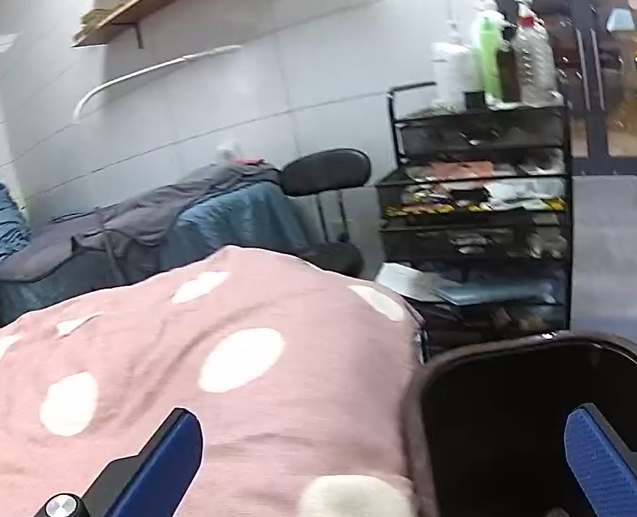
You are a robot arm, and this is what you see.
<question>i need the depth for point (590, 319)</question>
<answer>60.9 inches</answer>
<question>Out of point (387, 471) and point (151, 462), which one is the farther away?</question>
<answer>Point (387, 471)</answer>
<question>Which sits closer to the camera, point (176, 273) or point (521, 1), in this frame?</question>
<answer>Point (176, 273)</answer>
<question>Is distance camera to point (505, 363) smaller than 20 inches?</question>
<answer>Yes</answer>
